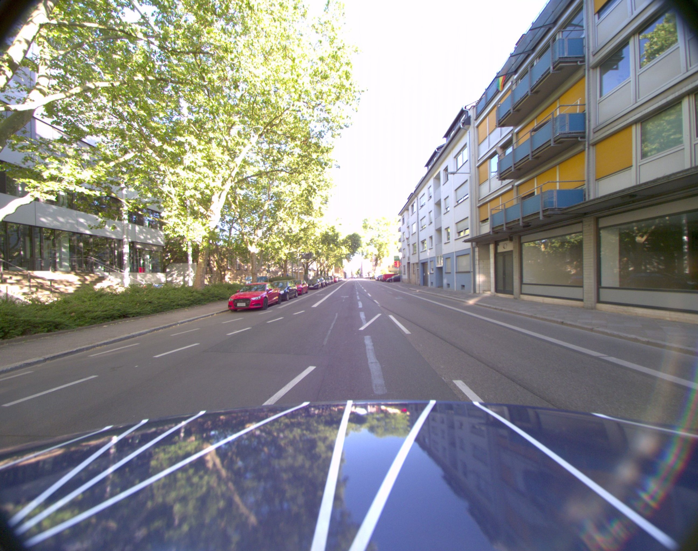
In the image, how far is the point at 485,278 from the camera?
55.3 ft

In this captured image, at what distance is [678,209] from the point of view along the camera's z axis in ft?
21.7

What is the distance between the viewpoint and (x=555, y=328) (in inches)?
304

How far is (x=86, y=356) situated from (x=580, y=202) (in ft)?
52.4

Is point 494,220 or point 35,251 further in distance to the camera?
point 35,251

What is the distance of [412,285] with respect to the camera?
114 ft

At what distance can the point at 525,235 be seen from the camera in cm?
1235

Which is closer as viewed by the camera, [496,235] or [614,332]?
[614,332]

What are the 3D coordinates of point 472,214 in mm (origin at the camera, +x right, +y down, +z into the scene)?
(8497, -4416, 17113)

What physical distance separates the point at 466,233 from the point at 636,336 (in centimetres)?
1389

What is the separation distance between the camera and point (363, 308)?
41.0ft

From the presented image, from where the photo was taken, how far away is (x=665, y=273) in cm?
1269

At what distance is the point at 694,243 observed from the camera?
49.1 feet

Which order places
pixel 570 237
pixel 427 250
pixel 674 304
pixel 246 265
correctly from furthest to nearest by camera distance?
pixel 246 265, pixel 427 250, pixel 570 237, pixel 674 304

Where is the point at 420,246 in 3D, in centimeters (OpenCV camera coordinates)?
(912, -407, 3177)

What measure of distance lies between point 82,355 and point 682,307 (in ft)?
50.8

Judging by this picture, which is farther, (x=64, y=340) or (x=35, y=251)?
(x=35, y=251)

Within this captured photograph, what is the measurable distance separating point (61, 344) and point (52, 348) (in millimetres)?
351

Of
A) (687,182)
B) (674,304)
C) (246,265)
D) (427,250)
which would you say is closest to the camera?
(687,182)

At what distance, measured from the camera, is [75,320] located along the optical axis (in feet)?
26.2

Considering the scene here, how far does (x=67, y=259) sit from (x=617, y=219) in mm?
33044

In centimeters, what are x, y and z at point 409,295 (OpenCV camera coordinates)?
(483, 139, 2012)

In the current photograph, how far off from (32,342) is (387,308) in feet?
38.9
